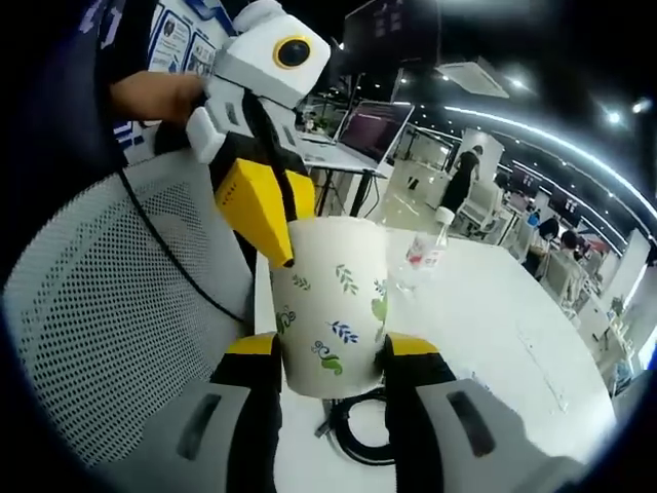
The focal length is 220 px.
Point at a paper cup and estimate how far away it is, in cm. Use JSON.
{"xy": [332, 297], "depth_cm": 8.8}
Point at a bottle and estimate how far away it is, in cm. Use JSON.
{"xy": [418, 266], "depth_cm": 36.2}
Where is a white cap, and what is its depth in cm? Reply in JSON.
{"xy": [443, 215], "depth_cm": 33.1}
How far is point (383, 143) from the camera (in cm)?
61.9
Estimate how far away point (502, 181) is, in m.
2.280
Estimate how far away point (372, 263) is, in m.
0.096
